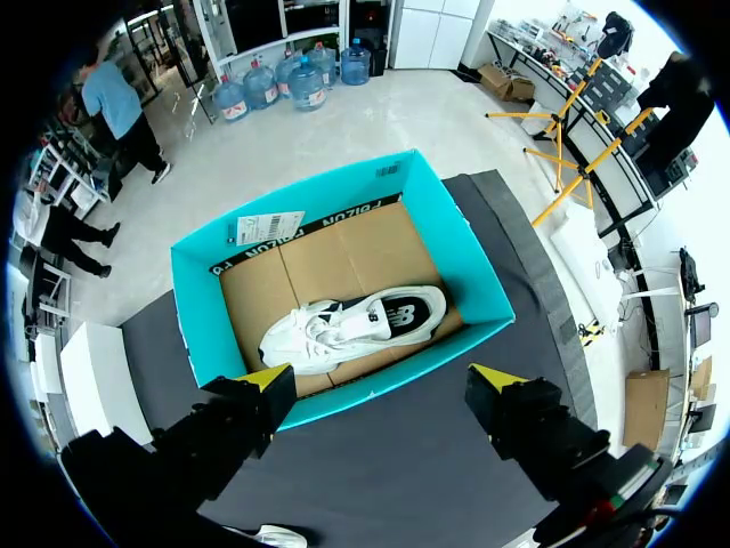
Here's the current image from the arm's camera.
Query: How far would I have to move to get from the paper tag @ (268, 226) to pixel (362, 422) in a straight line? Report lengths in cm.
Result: 36.0 centimetres or so.
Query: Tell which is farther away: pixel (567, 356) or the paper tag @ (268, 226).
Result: I think pixel (567, 356).
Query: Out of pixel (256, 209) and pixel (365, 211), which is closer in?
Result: Looks like pixel (256, 209).
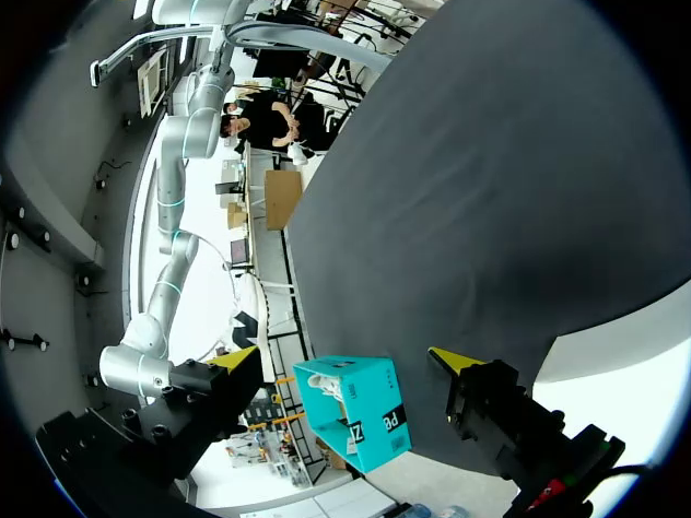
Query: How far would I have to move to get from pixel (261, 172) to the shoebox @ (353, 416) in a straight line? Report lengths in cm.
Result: 425.0 centimetres or so.
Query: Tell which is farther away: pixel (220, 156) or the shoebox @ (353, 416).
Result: I think pixel (220, 156).
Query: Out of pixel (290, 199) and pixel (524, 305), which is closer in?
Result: Looks like pixel (524, 305).
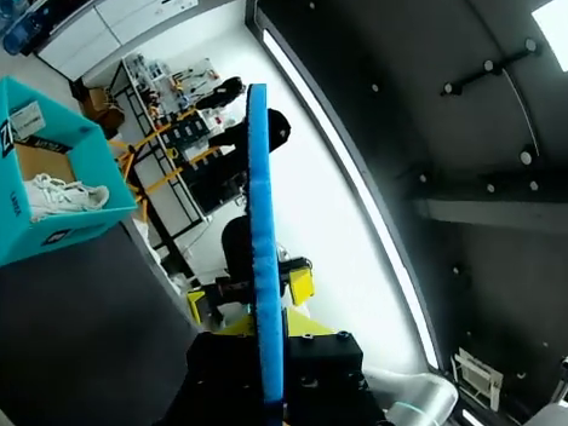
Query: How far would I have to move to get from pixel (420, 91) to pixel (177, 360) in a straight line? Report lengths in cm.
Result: 292.6 centimetres or so.
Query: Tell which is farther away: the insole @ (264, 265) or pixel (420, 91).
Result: I think pixel (420, 91).
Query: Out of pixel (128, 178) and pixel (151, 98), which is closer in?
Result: Looks like pixel (151, 98).
